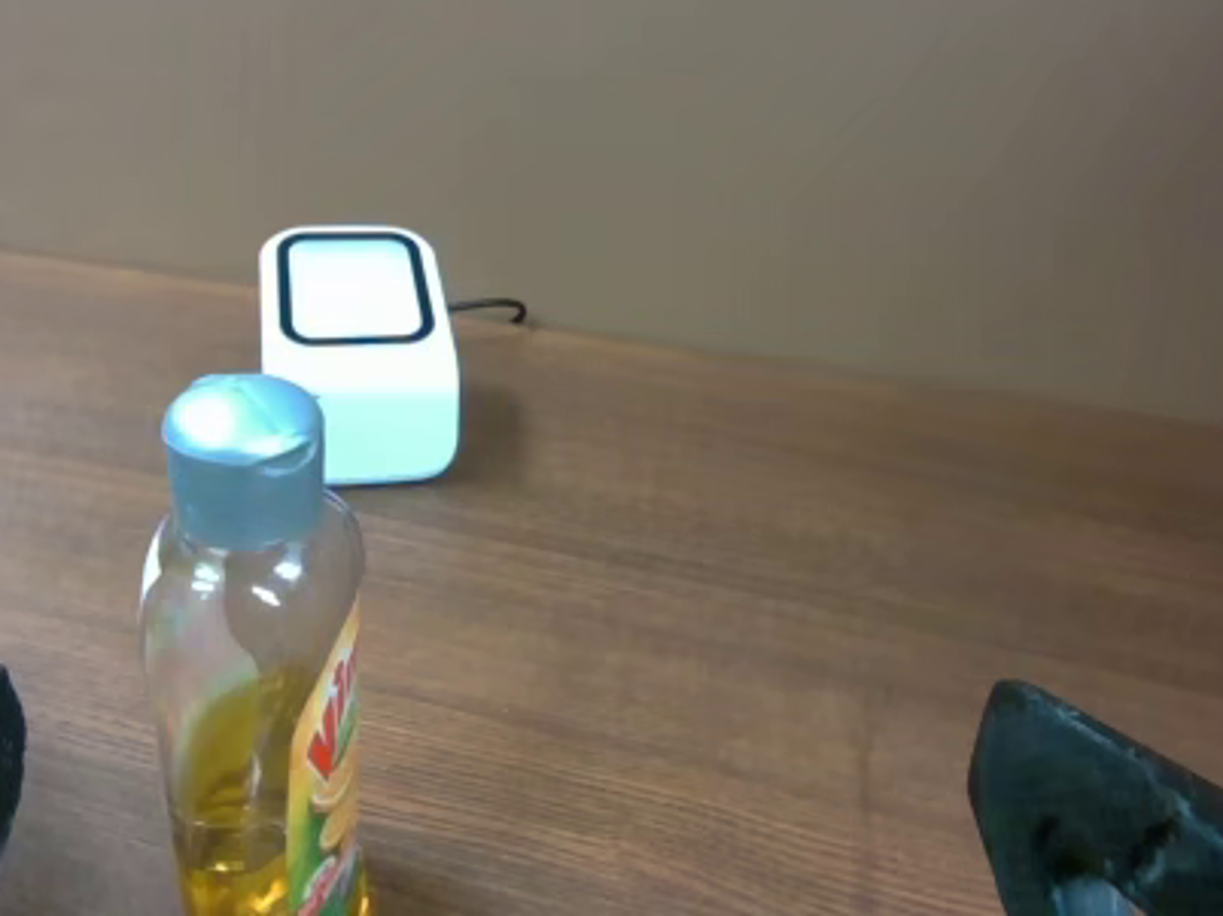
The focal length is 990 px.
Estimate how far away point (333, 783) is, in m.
0.219
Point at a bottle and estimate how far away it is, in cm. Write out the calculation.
Location: (260, 555)
Edge pixels: (144, 647), (354, 644)
Span in pixels = √((354 - 144)² + (647 - 644)²) = 210 px
Actual span ≈ 4.3 cm
Distance from the camera = focal length · actual span / span in pixels = 990 · 4.3 / 210 = 20.3 cm
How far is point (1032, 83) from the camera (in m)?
0.524
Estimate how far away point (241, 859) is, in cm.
22.3
